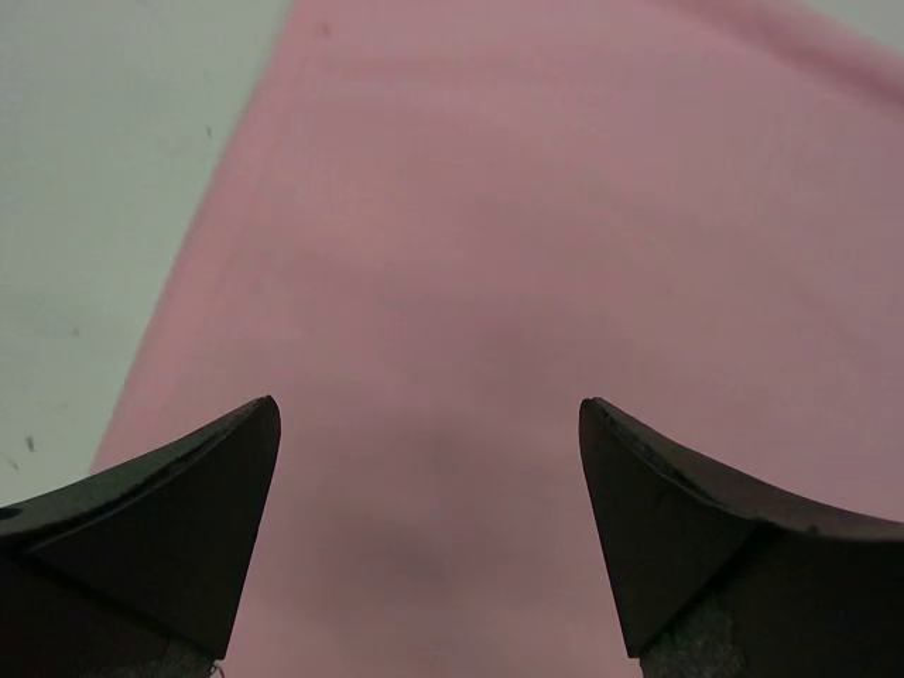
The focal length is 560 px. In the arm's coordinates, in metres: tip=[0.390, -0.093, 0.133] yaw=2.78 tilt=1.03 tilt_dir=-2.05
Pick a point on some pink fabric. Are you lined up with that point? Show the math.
Pink fabric: at (537, 254)
Where the gripper would land if lowered vertically: (394, 413)
Offset right in the image ≈ 0.070 m
Offset up in the image ≈ 0.079 m
Image right, in the arm's axes = (cos(yaw), sin(yaw)) = (cos(2.78), sin(2.78)) = (-0.935, 0.354)
Image up, in the arm's axes = (-sin(yaw), cos(yaw)) = (-0.354, -0.935)
Move = offset right × image right + offset up × image up = 0.070 × (-0.935, 0.354) + 0.079 × (-0.354, -0.935) = (-0.093, -0.049) m
Goal = tip + move = (0.390, -0.093) + (-0.093, -0.049) = (0.297, -0.142) m
Length of the move = √((-0.093)² + (-0.049)²) = 0.105 m
Lined up (within 0.02 m)? 0.105 ≥ 0.02, so no
